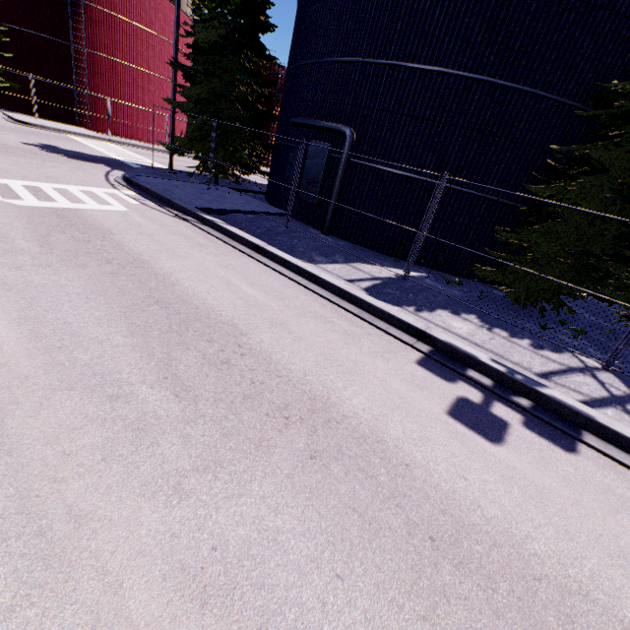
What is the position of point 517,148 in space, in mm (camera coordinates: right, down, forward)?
(6623, -5462, 10312)

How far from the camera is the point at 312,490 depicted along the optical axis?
117 inches

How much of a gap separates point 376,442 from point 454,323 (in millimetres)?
5451

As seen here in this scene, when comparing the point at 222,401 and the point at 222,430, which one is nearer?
the point at 222,430

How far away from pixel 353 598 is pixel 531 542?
1.96 meters

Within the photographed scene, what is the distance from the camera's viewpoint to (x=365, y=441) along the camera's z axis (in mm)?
3674

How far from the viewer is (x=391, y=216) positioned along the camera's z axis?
11938 millimetres

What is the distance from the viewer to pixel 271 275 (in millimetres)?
7746

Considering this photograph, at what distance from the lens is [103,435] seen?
2.94 meters

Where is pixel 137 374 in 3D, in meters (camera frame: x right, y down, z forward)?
(-2.10, 0.70, 3.72)

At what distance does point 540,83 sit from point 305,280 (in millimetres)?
9548

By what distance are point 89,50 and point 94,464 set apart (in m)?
37.5

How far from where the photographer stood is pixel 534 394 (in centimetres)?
531

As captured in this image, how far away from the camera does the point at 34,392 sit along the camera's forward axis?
317 cm

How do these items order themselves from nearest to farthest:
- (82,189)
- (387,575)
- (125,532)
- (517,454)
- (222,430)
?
(125,532), (387,575), (222,430), (517,454), (82,189)

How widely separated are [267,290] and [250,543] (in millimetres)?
4987

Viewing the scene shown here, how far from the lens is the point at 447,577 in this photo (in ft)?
8.46

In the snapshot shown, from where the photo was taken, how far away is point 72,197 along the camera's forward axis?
9.43 m

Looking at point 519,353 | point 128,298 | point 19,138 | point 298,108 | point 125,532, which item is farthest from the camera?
point 19,138

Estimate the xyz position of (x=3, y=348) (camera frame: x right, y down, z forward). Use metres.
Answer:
(-3.53, 0.38, 3.57)

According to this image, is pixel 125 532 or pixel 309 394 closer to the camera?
pixel 125 532

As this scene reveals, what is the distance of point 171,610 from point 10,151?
1836 centimetres

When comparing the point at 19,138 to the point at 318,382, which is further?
the point at 19,138
